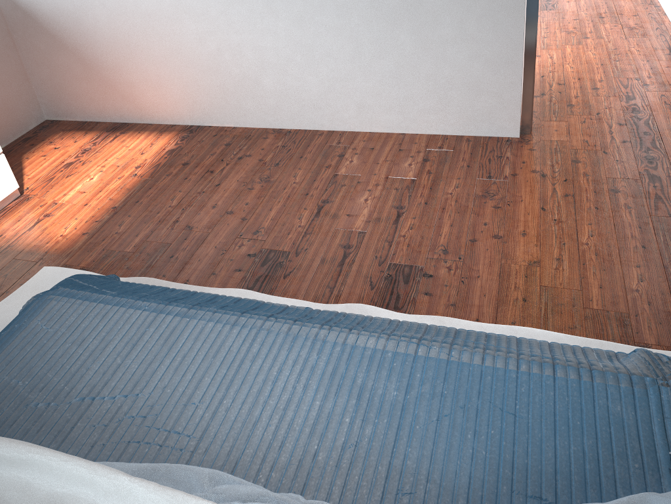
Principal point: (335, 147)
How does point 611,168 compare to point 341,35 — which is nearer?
point 611,168

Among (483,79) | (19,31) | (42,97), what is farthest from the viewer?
(42,97)

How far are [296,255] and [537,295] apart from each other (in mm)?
903

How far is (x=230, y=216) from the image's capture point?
255cm

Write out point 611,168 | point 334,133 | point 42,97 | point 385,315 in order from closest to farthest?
point 385,315
point 611,168
point 334,133
point 42,97

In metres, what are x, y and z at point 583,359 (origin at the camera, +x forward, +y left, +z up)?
(1.37, -0.60, -0.51)

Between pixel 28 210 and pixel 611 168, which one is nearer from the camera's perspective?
pixel 611 168

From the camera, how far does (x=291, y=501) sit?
1078 mm

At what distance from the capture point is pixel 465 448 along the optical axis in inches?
46.6

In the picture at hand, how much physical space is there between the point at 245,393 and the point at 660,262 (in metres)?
1.50

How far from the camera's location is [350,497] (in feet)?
3.69

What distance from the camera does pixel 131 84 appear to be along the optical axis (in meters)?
3.42

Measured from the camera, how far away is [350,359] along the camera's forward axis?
1.42 m

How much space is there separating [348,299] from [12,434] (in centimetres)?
106

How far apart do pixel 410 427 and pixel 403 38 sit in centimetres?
191

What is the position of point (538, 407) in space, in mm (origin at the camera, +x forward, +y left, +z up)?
(1244, -441, -565)

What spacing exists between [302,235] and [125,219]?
0.87m

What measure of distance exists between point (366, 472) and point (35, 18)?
3.22m

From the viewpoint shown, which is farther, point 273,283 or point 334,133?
point 334,133

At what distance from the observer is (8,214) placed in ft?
9.16

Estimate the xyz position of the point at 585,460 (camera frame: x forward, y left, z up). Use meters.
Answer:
(1.14, -0.50, -0.62)

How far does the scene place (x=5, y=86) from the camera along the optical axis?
137 inches

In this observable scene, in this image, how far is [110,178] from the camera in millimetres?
2984
